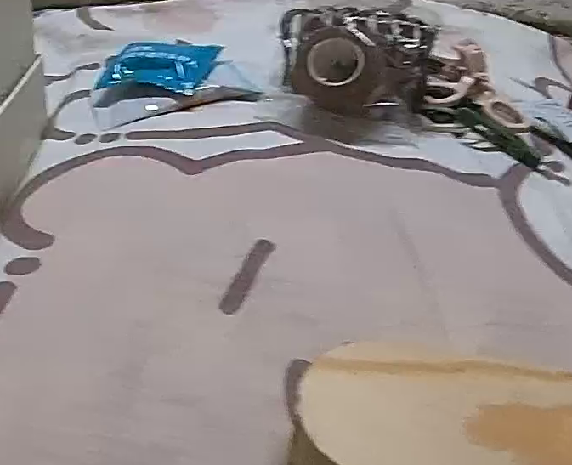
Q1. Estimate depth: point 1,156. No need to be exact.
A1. 8 inches

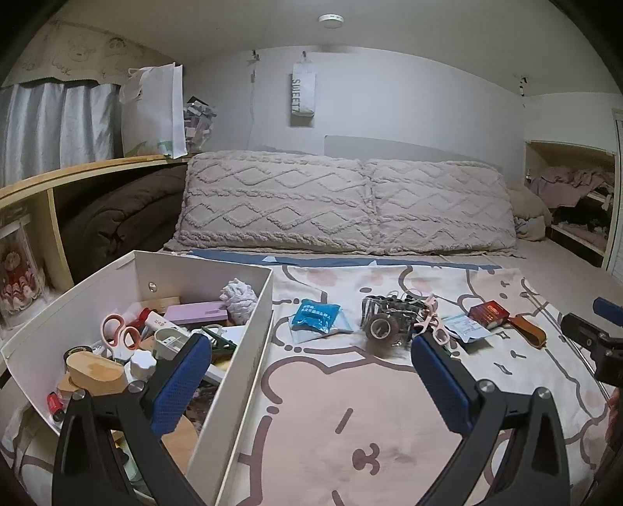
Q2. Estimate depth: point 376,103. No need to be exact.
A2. 40 inches

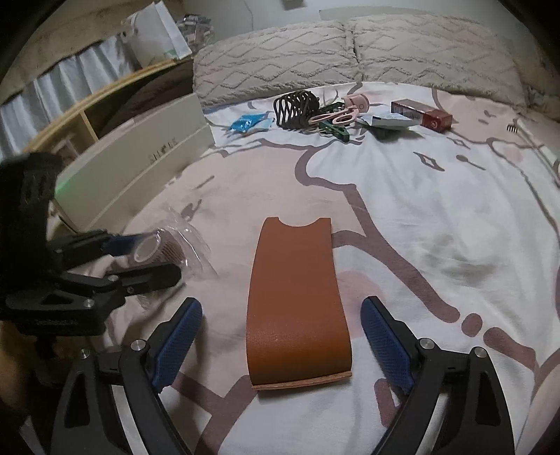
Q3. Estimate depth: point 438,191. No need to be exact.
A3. 5 inches

